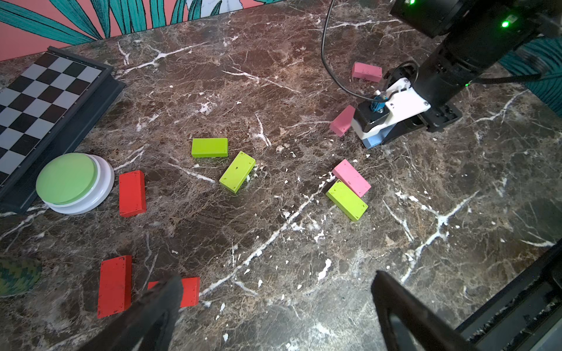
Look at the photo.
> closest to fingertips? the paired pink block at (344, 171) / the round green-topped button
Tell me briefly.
The nearer one: the paired pink block.
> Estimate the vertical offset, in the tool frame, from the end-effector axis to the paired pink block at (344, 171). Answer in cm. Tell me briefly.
Go 6.2 centimetres down.
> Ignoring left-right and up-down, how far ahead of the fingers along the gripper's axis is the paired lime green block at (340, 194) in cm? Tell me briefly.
Roughly 20.1 centimetres ahead of the tips.
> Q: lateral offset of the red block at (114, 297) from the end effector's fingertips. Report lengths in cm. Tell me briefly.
Close to 19.9 centimetres to the left.
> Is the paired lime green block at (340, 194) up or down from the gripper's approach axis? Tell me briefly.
Move down.
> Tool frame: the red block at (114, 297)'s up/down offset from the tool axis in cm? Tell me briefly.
15.2 centimetres down in the tool frame.
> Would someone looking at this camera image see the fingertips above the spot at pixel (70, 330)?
Yes.
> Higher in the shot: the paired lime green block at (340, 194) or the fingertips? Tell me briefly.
The paired lime green block at (340, 194) is higher in the shot.
